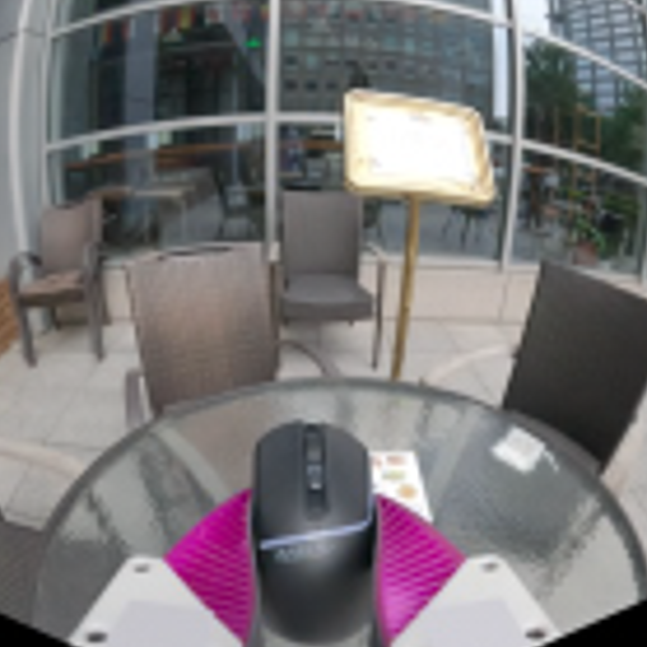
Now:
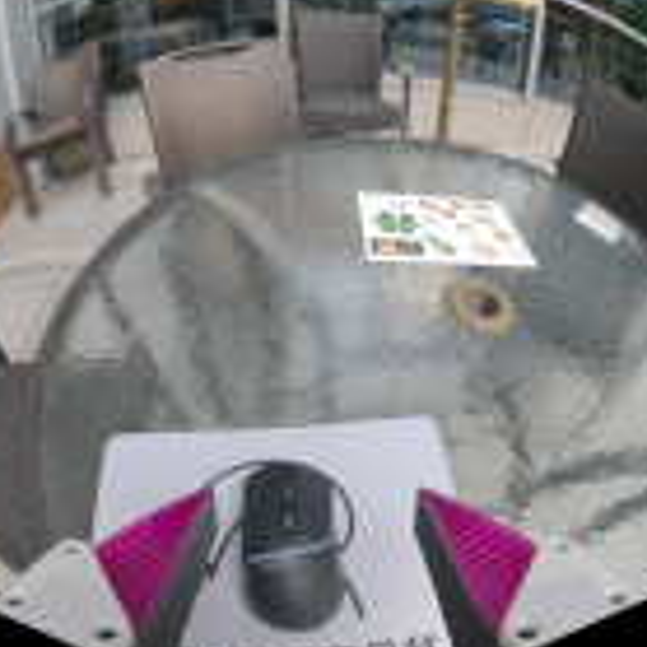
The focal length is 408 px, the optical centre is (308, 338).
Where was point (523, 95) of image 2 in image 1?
[500, 262]
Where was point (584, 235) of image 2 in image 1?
[494, 469]
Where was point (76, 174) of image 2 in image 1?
[73, 328]
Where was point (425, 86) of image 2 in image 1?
[404, 264]
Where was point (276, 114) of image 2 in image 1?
[250, 322]
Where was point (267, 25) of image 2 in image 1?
[258, 197]
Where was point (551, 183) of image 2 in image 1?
[478, 412]
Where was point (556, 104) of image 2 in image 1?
[532, 267]
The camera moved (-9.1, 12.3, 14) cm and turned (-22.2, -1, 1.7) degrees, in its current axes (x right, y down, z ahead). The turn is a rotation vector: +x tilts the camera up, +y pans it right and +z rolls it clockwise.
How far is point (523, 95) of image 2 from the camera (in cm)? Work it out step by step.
Same point in image 1: (500, 262)
Lens distortion: too large to triangulate
Depth ≈ 233.4 cm
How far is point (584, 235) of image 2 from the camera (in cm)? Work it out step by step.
Same point in image 1: (494, 469)
Lens distortion: too large to triangulate
Depth ≈ 49.5 cm
